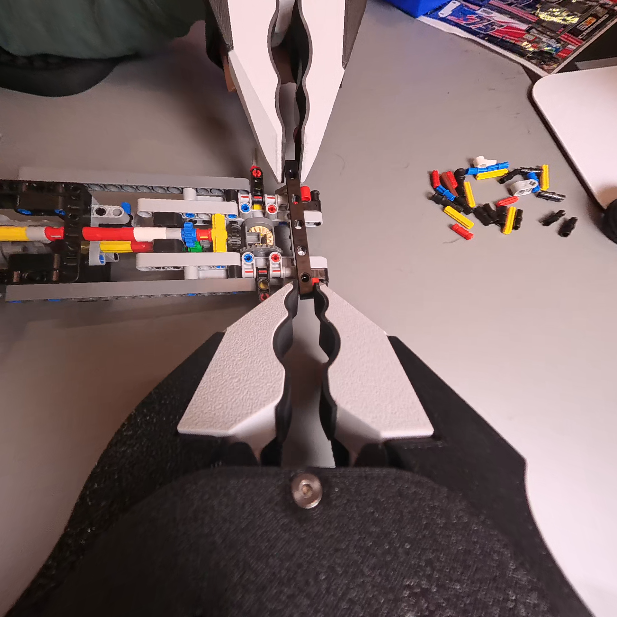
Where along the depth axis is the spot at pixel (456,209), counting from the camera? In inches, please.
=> 7.6 in
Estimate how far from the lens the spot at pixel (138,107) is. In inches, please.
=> 10.1 in
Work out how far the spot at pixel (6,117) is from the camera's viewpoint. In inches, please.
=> 10.3 in
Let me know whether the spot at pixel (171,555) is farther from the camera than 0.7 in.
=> yes
